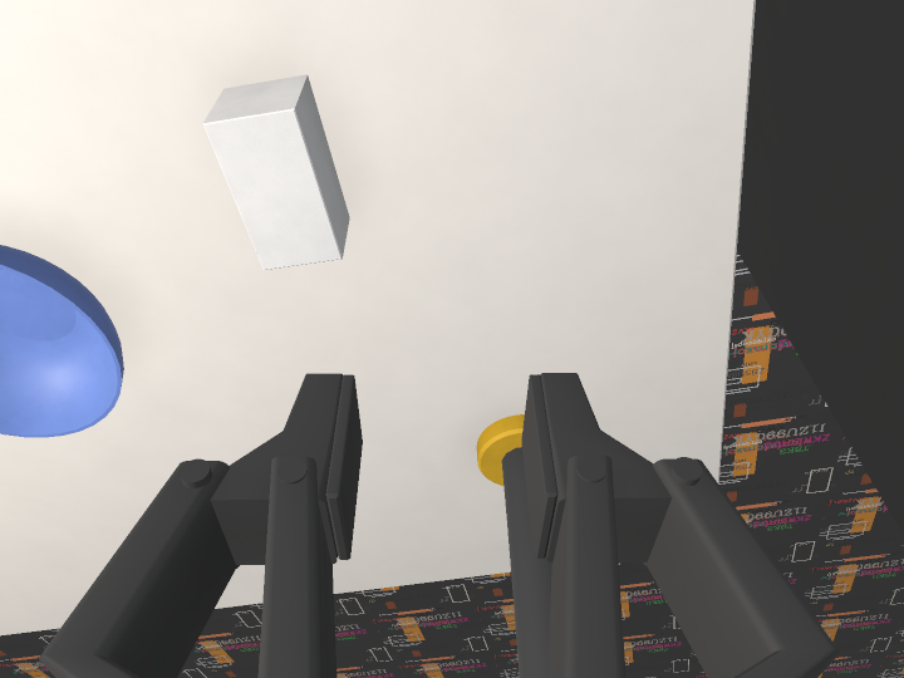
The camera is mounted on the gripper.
Which is the shorter reach from the fingertips, the spot at pixel column 431, row 284 or the box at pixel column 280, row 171?
Answer:
The box.
Which is the shorter reach from the fingertips, the spot at pixel column 300, row 247 or the spot at pixel column 73, row 4?
Answer:
The spot at pixel column 300, row 247.
